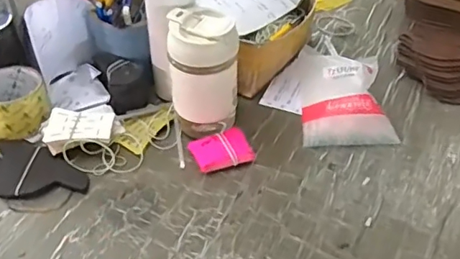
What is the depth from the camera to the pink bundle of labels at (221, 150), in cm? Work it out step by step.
Edge pixels: (194, 161), (249, 142)
Actual size across the view ≈ 7.1 cm
Size in the image = √((249 - 194)² + (161 - 142)²) = 58 px
Focal length ≈ 510 px
Distance = focal length · actual size / size in the image = 510 · 7.1 / 58 = 62.4 cm
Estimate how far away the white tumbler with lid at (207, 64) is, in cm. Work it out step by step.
Edge pixels: (199, 6), (199, 138)
Actual size across the view ≈ 16.2 cm
Size in the image = 138 - 6 = 132 px
Distance = focal length · actual size / size in the image = 510 · 16.2 / 132 = 62.6 cm
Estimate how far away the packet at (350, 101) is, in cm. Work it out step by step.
Edge pixels: (302, 139), (400, 139)
Actual size across the view ≈ 13.3 cm
Size in the image = 400 - 302 = 98 px
Distance = focal length · actual size / size in the image = 510 · 13.3 / 98 = 69.2 cm
